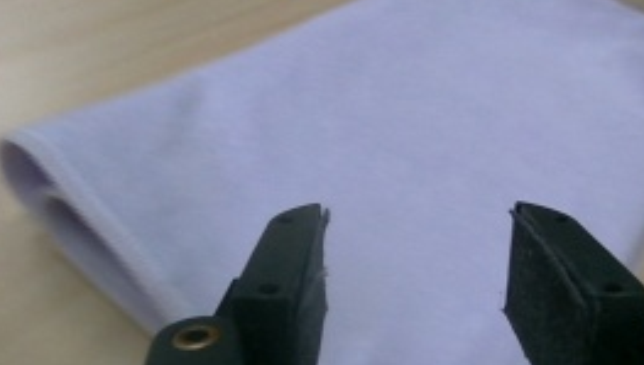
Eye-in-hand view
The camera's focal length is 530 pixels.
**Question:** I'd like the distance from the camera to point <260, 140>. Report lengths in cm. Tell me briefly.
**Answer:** Somewhere near 25.6 centimetres.

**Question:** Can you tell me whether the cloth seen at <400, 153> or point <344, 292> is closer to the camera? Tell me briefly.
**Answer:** I'd say point <344, 292>.

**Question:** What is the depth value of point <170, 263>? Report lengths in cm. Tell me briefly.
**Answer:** It's roughly 19.7 centimetres from the lens.

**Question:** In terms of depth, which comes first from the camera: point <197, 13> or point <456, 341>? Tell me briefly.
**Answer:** Point <456, 341> is closest.

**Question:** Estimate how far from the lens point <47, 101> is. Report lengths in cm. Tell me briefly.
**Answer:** Maybe 25.2 centimetres.

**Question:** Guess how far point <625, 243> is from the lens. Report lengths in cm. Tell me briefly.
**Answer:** 24.4 centimetres or so.

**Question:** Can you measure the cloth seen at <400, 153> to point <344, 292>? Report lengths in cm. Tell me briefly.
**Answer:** Just about 9.1 centimetres.

